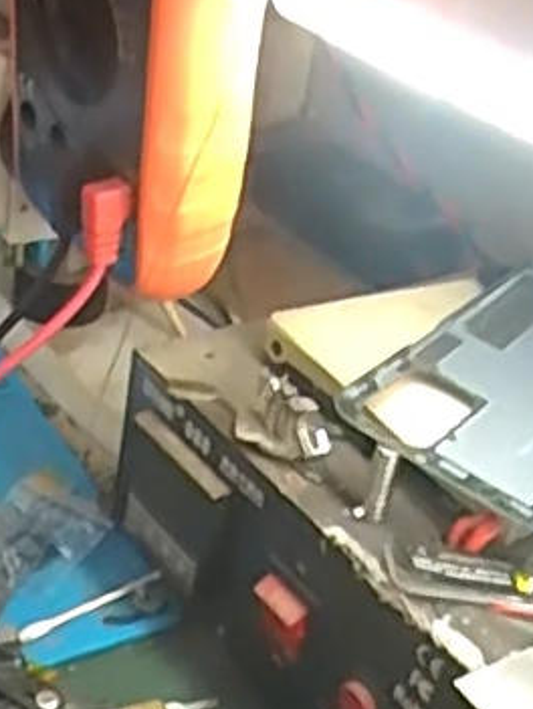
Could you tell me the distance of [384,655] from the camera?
339 millimetres

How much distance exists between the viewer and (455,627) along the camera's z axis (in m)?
0.327

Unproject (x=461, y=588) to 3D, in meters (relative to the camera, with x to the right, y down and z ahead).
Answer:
(0.052, 0.063, 0.335)

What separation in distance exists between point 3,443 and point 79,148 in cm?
17.6

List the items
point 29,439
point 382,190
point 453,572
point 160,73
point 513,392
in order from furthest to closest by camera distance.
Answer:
1. point 382,190
2. point 29,439
3. point 513,392
4. point 453,572
5. point 160,73

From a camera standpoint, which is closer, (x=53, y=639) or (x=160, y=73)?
(x=160, y=73)

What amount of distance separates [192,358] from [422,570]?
12.0 cm

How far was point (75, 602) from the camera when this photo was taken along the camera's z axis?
42.7 cm

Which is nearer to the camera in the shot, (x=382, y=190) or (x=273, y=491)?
(x=273, y=491)

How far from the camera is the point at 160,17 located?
29.4 centimetres

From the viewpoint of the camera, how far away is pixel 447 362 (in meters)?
0.389

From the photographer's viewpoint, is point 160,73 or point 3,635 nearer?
point 160,73

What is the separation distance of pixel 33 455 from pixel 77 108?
184 mm

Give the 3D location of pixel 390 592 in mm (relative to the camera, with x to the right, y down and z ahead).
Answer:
(33, 64, 333)

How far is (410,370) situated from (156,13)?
0.144 metres

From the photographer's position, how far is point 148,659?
415 mm

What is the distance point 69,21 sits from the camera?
0.338 m

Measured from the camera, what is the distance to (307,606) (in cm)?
36.3

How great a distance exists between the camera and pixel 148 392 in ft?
1.351

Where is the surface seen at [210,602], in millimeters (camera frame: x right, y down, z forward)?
(-19, 83, 405)

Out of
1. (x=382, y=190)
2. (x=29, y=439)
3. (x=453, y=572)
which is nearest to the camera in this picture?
(x=453, y=572)

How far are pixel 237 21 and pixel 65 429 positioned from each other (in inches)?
10.02
